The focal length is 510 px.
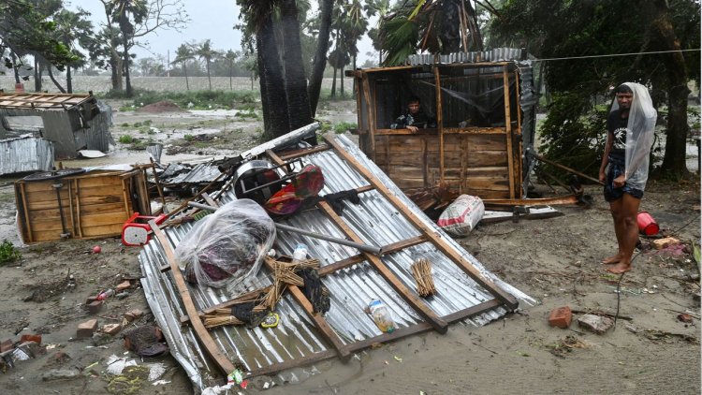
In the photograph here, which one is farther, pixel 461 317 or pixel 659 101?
pixel 659 101

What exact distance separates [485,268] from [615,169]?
1.55 m

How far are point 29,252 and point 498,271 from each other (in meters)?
6.11

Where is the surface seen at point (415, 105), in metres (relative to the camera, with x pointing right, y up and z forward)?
(0.96, 1.38, 7.68)

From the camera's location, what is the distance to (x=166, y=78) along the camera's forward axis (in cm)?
5547

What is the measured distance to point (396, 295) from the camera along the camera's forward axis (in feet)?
14.2

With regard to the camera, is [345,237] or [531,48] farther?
[531,48]

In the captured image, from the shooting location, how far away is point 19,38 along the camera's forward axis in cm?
559

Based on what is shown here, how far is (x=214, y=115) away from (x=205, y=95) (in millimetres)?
10834

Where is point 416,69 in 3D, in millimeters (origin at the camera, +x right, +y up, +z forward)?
(997, 1930, 7754)

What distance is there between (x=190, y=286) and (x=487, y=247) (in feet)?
11.1

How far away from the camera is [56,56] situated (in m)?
5.62

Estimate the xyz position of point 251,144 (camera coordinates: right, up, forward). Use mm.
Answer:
(-3334, 1769, 17172)

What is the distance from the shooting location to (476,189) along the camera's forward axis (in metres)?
7.48

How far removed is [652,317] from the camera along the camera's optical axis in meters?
4.16

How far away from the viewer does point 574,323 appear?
4.11 meters

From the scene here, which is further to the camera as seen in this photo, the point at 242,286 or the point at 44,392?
the point at 242,286

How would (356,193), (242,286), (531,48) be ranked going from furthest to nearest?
(531,48) > (356,193) > (242,286)

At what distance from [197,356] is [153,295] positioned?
4.24 ft

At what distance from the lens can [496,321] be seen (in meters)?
4.16

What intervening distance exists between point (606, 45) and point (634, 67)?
4.37 feet

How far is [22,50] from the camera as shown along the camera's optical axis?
548cm

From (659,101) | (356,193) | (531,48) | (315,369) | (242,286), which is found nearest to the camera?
(315,369)
